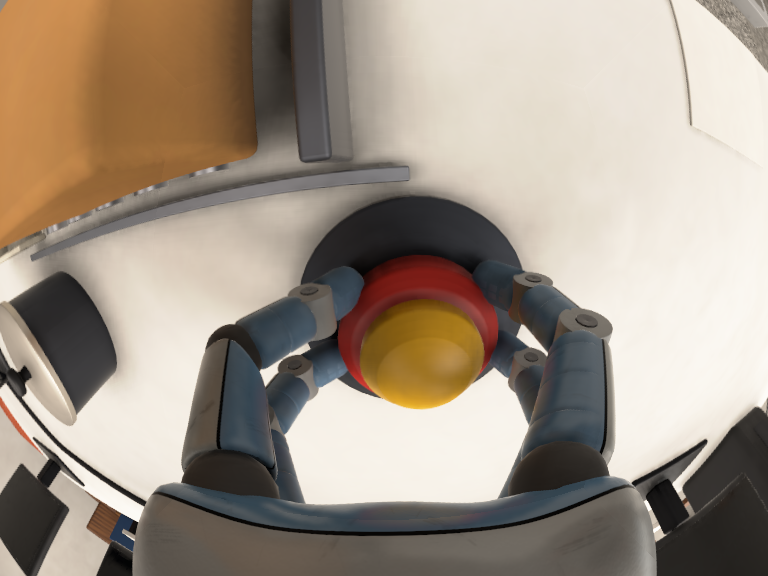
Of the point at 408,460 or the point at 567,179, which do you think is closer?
the point at 567,179

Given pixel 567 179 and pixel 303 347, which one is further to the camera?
pixel 303 347

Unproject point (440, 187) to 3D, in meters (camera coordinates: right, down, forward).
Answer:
(0.027, -0.049, 0.136)

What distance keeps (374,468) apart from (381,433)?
0.06 metres

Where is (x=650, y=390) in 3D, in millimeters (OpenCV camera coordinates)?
(274, 105, 203)

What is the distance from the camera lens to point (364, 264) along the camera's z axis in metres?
0.13

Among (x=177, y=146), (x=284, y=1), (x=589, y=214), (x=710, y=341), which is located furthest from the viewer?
(x=710, y=341)

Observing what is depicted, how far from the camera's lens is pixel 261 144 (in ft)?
0.41

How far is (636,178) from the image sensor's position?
12.6 centimetres

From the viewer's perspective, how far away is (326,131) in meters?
0.07

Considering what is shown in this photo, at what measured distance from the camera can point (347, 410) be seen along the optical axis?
19.8 cm

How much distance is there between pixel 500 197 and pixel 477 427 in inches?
6.73

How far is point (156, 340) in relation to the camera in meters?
0.18

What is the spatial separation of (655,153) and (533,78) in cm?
10.1

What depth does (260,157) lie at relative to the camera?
0.13m

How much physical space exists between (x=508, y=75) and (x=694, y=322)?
0.925ft

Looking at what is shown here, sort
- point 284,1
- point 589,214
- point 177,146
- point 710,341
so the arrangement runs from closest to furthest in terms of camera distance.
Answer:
point 177,146, point 284,1, point 589,214, point 710,341

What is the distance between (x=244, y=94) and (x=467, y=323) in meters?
0.12

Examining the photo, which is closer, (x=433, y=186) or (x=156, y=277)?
(x=433, y=186)

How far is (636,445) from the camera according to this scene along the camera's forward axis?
9.76 inches

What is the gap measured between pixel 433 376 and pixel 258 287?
0.11 m

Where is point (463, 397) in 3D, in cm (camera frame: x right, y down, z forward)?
(5.6, 7.7, 19.2)

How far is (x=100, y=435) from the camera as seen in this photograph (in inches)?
10.49
